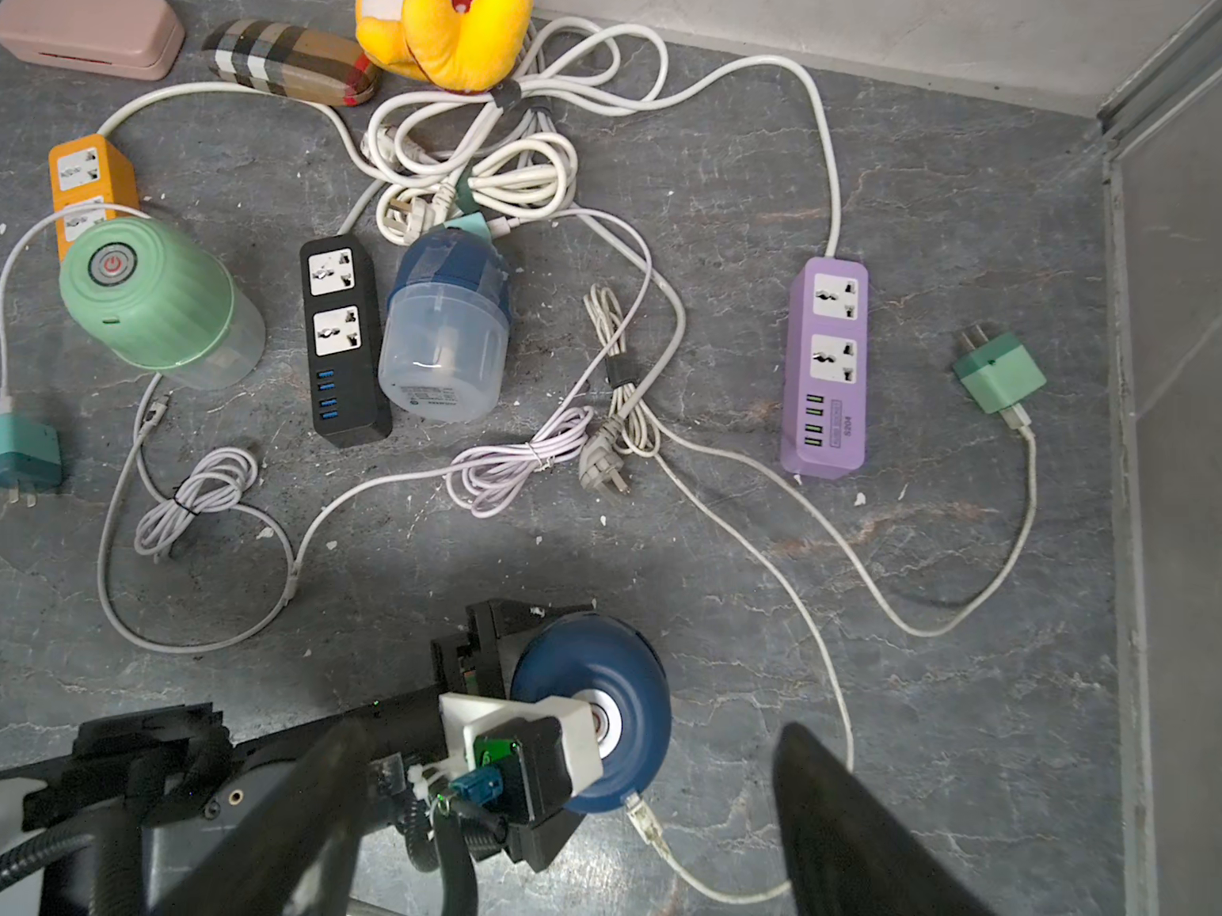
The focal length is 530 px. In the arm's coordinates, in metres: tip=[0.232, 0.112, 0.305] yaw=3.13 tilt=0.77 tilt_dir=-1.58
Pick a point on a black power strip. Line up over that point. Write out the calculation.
Black power strip: at (344, 333)
Where the gripper would land: (583, 653)
Offset right in the picture ≈ -0.185 m
Offset up in the picture ≈ 0.216 m
Picture right, in the arm's axes = (cos(yaw), sin(yaw)) = (cos(3.13), sin(3.13)) = (-1.000, 0.012)
Picture up, in the arm's axes = (-sin(yaw), cos(yaw)) = (-0.012, -1.000)
Move = offset right × picture right + offset up × picture up = -0.185 × (-1.000, 0.012) + 0.216 × (-0.012, -1.000) = (0.182, -0.218) m
Target = tip + move = (0.232, 0.112) + (0.182, -0.218) = (0.414, -0.106) m
Length of the move = √(0.182² + (-0.218)²) = 0.284 m
Lined up already (within 0.02 m)? 0.284 ≥ 0.02, so no
